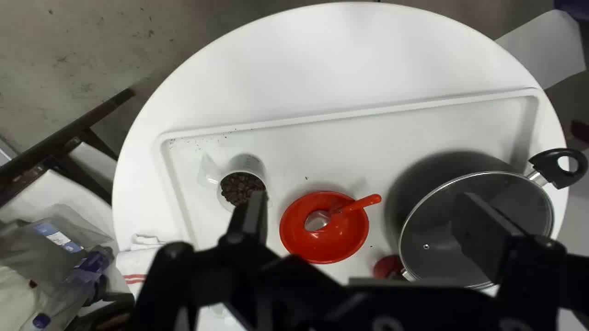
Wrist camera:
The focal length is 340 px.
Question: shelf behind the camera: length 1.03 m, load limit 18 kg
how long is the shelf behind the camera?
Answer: The shelf behind the camera is 1.03 m long.

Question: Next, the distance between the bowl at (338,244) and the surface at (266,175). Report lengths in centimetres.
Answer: 20.1 cm

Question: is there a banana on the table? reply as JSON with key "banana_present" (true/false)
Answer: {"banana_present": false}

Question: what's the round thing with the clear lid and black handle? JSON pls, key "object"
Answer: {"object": "cooking pot"}

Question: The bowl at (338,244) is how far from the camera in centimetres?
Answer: 67.2 cm

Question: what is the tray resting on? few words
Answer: a round white table

